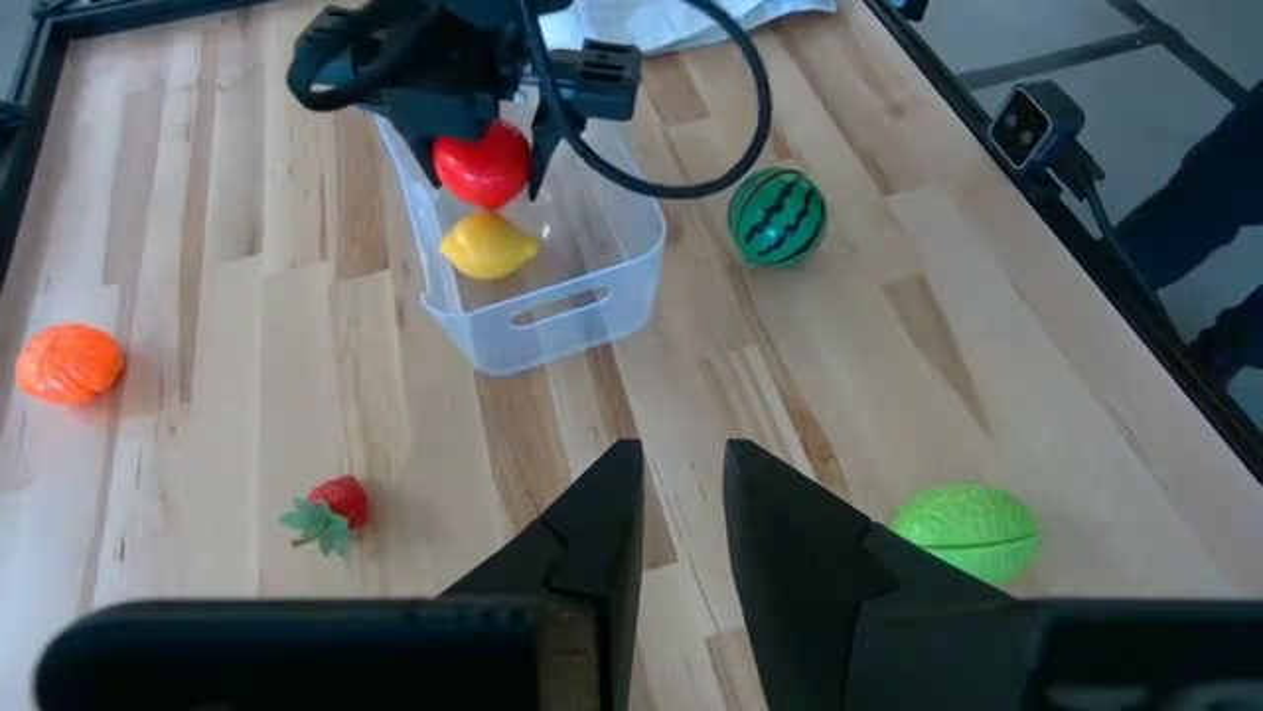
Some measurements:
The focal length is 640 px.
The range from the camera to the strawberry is 33 cm.
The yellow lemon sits 40 cm from the camera.
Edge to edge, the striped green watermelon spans 6 cm.
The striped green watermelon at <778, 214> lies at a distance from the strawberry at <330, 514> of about 31 cm.
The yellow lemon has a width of 5 cm.
